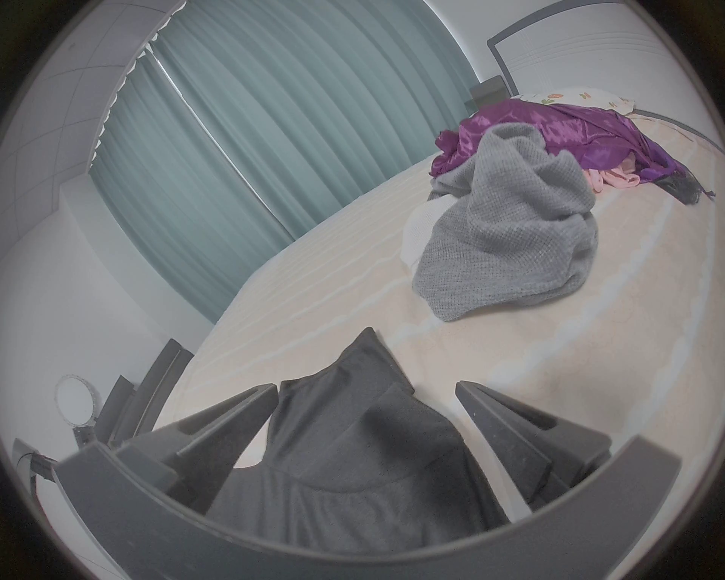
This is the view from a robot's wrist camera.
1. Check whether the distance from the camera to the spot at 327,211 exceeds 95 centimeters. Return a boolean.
true
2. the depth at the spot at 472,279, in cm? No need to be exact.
14 centimeters
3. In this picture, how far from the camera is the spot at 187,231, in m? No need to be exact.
1.35 meters
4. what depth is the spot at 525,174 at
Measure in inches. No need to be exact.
4 inches
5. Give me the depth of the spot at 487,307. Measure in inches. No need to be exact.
6 inches
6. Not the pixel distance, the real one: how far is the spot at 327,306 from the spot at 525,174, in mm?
292 millimeters
